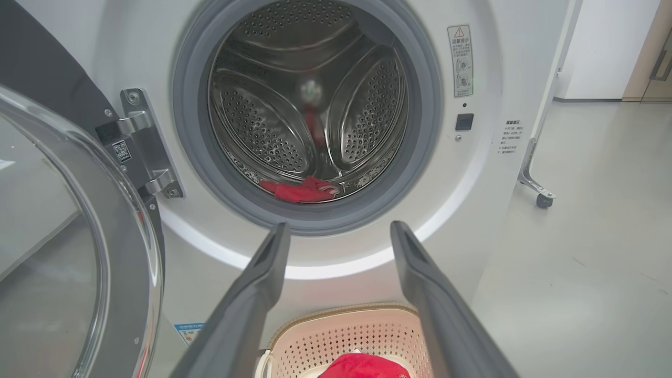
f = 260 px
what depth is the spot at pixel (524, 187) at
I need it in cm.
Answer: 104.2 centimetres
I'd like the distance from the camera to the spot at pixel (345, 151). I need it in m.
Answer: 0.384 metres
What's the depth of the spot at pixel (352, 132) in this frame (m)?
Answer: 0.370 metres
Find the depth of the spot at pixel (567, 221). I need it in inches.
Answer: 33.1 inches
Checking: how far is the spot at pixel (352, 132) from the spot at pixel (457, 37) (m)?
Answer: 0.168 metres
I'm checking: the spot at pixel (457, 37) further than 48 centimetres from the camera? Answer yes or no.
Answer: no
